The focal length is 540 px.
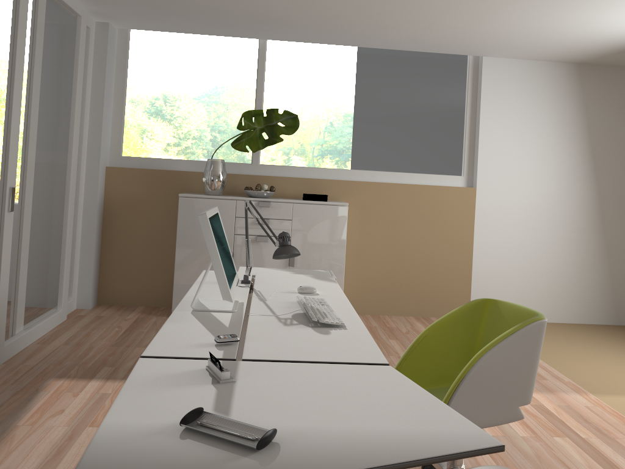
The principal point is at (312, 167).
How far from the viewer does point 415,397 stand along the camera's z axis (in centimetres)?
149

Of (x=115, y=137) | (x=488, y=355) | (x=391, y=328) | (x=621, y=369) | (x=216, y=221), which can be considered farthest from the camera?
(x=115, y=137)

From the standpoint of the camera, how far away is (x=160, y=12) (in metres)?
4.54

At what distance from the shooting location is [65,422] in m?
2.69

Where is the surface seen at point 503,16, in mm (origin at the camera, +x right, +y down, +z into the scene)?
(1476, -1166, 4144)

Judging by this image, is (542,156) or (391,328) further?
(542,156)

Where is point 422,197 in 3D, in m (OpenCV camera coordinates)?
(1.09, 0.29, 5.32)

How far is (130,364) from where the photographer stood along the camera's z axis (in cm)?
354

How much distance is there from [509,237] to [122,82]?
13.5ft

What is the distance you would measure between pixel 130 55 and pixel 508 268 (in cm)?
429

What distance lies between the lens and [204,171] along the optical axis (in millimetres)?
4894

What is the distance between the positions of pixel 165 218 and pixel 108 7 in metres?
1.96

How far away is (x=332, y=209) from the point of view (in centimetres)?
488

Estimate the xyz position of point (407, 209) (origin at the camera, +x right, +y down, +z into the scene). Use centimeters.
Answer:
(94, 41, 531)

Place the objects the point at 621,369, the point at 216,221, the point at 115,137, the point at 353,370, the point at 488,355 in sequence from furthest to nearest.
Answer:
the point at 115,137 → the point at 621,369 → the point at 216,221 → the point at 488,355 → the point at 353,370

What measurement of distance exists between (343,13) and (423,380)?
2953mm

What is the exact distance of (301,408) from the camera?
1.37 meters

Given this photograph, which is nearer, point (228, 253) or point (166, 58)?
point (228, 253)

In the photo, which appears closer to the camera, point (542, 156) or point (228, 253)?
point (228, 253)

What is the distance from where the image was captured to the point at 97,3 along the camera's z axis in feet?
14.5

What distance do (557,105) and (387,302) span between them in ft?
8.62

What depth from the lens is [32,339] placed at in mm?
3858

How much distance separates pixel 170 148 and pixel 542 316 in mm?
3977
